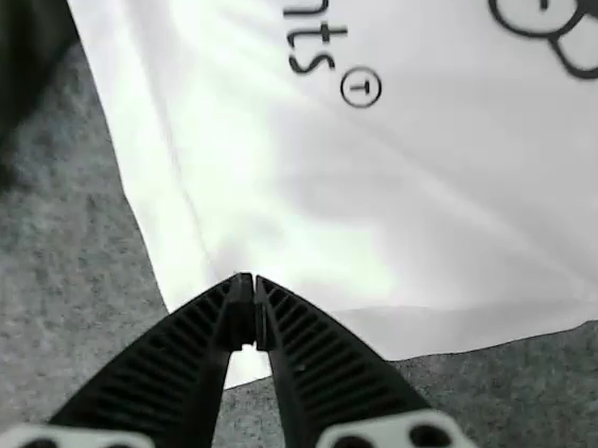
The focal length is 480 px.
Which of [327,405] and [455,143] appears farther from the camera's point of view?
[455,143]

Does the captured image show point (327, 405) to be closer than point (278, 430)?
Yes

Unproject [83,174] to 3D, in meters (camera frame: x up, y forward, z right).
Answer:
(0.016, 0.155, -0.071)

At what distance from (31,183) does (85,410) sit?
0.336ft

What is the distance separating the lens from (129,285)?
0.550 feet

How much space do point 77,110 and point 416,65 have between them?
106mm

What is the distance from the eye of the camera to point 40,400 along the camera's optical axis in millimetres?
182

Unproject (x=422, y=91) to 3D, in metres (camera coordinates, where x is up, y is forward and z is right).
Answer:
(0.041, 0.149, 0.038)

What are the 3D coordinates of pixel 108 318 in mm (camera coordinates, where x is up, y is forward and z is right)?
(-34, 172, -68)

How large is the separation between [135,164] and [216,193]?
2.8 centimetres

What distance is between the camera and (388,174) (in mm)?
157

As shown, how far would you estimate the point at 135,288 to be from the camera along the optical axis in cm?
16.8

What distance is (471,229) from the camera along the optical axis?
164 millimetres

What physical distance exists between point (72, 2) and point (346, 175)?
0.10 metres

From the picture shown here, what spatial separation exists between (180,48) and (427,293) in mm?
115

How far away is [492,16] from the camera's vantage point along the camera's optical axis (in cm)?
14.4

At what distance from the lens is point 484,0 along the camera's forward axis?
5.59 inches

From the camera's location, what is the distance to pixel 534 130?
0.15 metres

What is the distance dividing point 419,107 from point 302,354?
0.295 feet

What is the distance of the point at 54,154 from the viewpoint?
0.15m
